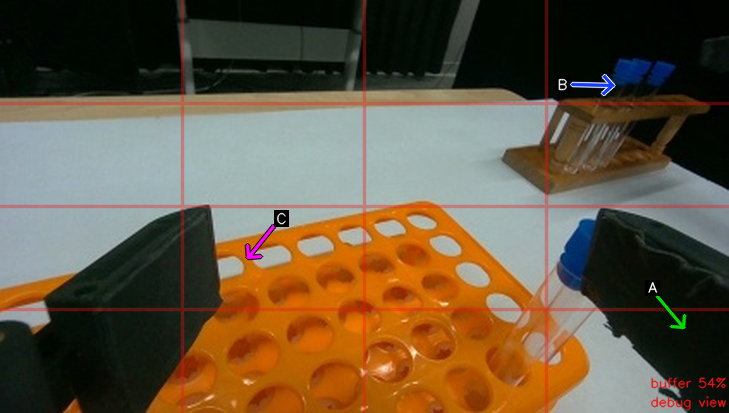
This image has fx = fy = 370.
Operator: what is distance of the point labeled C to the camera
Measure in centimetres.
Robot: 17.1 cm.
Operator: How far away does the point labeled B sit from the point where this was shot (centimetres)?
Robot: 34.7 cm.
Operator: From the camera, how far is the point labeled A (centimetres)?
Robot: 6.3 cm.
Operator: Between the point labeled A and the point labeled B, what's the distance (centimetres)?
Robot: 36.2 cm.
